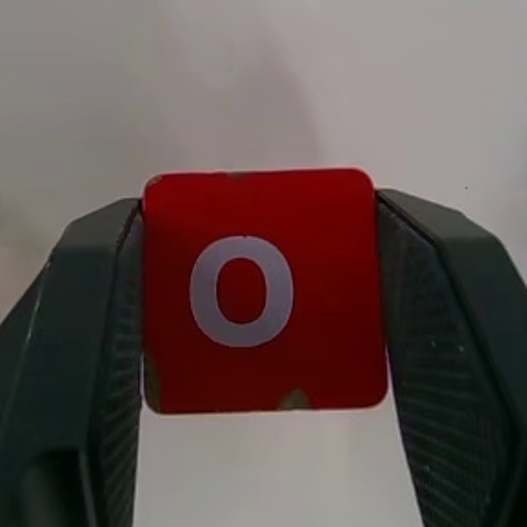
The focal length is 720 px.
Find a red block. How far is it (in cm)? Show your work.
Pixel: (262, 278)
Opposite edges: (259, 173), (267, 409)
Span in the image = sqrt((267 - 259)^2 + (409 - 173)^2) = 236 px
Real span: about 3.1 cm
Distance from the camera = focal length * real span / span in the image = 720 * 3.1 / 236 = 9.5 cm
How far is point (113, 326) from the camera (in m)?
0.068
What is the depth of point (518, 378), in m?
0.061
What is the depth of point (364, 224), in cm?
9.6
